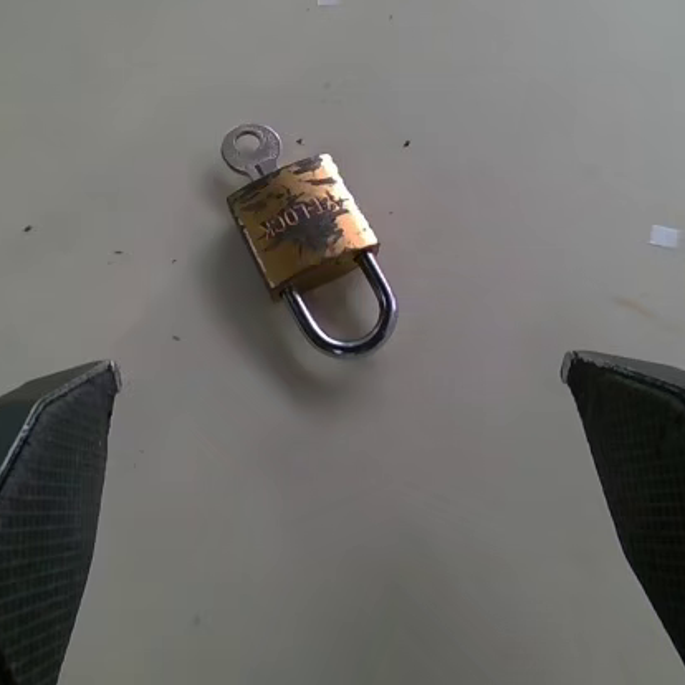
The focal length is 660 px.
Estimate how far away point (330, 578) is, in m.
0.107
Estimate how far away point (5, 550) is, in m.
0.064
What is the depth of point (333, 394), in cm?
12.9
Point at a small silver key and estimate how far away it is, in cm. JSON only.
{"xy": [252, 148], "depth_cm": 15.2}
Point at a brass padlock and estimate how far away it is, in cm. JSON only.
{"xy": [306, 235], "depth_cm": 13.3}
